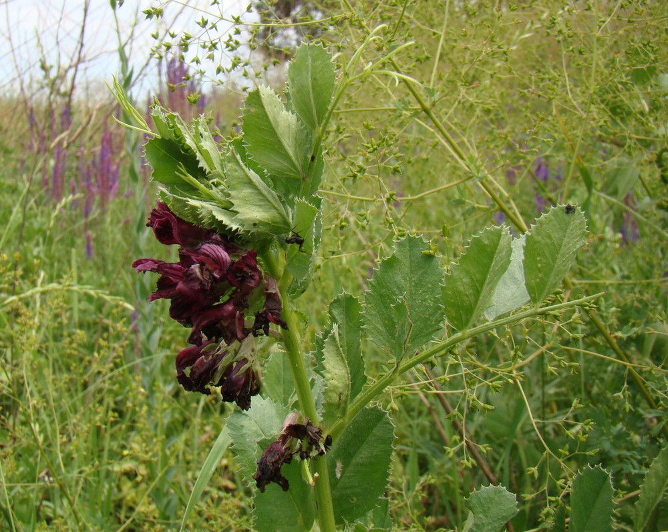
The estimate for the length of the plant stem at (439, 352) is four inches.
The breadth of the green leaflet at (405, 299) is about one inch.
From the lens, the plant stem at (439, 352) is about eleven inches away.
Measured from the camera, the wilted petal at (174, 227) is ten inches away.
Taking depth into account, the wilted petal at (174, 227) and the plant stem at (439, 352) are four inches apart.
